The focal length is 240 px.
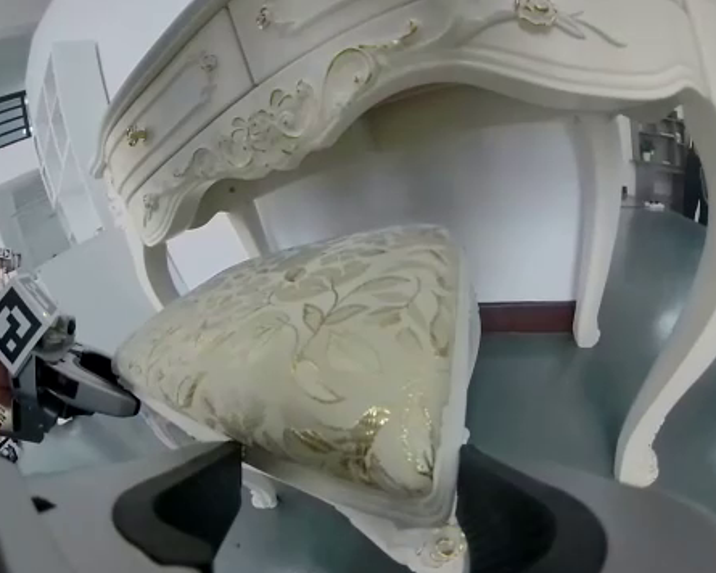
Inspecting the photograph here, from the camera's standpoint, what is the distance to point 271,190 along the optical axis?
691 millimetres

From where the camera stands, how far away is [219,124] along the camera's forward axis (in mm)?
239

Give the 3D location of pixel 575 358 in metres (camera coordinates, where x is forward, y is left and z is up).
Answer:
(0.499, -0.577, -0.164)

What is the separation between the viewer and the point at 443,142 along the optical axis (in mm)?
514

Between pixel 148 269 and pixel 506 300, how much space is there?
2.934 ft

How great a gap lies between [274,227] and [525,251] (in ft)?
2.425

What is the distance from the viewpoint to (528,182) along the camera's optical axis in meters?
0.486

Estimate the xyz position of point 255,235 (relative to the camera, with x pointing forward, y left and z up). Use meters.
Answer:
(0.745, 0.324, 0.168)

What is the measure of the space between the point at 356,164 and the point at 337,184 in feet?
0.249

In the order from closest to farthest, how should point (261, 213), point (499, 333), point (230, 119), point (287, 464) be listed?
point (287, 464), point (230, 119), point (499, 333), point (261, 213)

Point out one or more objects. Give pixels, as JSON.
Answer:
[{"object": "stool", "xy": [320, 356]}]

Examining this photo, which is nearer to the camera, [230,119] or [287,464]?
[287,464]

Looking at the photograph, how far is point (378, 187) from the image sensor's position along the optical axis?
24.34 inches

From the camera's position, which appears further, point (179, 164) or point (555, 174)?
point (555, 174)

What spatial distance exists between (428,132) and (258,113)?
42.6 cm

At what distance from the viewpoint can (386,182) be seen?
0.606m

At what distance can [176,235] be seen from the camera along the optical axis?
1.198 feet

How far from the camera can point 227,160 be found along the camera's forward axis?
25.3 centimetres
